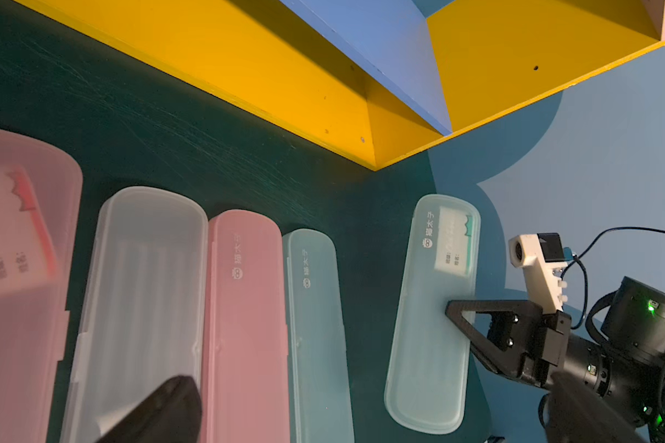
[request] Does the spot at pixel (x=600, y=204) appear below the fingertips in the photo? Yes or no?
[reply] no
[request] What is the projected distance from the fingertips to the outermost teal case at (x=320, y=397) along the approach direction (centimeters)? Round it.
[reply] 16 centimeters
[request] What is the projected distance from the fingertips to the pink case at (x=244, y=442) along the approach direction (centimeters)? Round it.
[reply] 10 centimeters
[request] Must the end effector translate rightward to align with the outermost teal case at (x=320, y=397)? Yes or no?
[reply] no
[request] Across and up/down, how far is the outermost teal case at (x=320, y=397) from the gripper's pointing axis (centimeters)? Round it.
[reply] left by 5 centimeters / down by 25 centimeters
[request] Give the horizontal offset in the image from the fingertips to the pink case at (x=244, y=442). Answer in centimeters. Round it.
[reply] left by 10 centimeters
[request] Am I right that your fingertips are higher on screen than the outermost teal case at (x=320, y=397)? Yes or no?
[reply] yes
